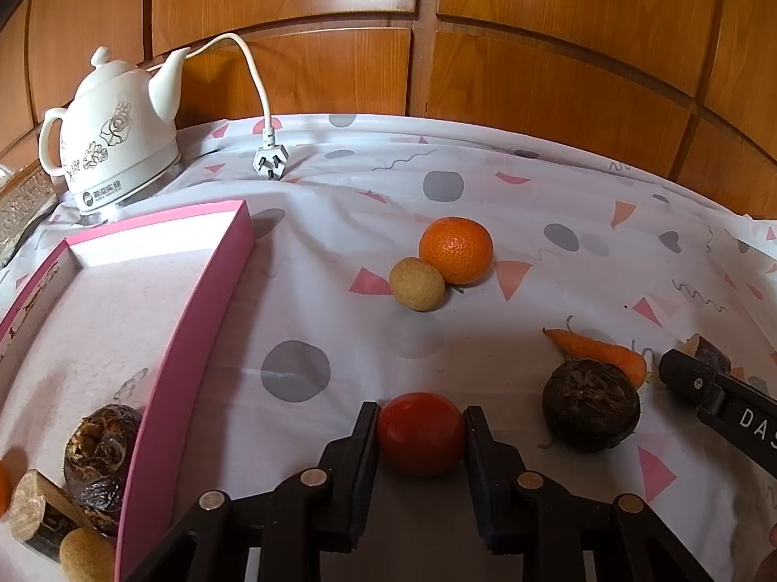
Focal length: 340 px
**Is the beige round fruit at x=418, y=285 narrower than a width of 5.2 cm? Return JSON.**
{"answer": true}

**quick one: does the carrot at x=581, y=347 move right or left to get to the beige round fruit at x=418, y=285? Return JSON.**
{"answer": "left"}

